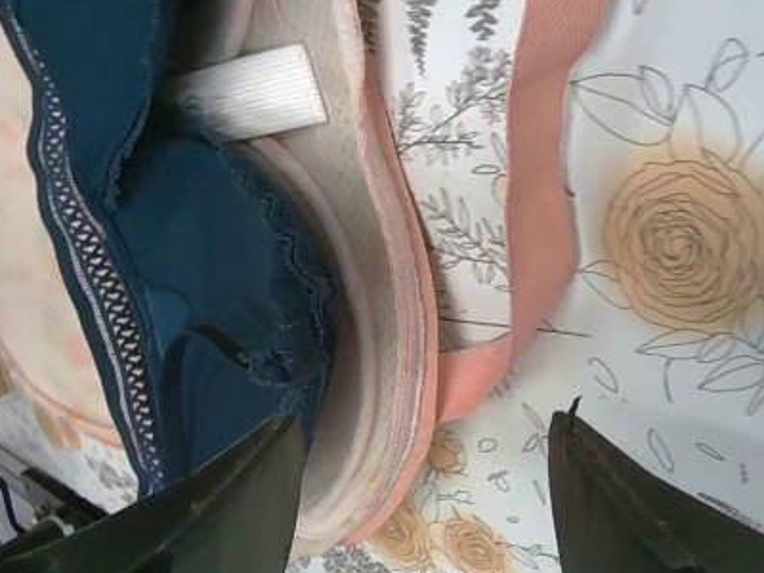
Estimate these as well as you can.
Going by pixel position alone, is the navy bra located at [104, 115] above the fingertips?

yes

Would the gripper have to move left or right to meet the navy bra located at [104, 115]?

left

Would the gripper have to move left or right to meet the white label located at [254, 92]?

left

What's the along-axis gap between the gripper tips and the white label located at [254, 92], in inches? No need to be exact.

4 inches

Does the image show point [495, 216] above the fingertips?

yes

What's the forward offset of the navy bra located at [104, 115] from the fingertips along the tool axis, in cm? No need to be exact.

12 centimetres

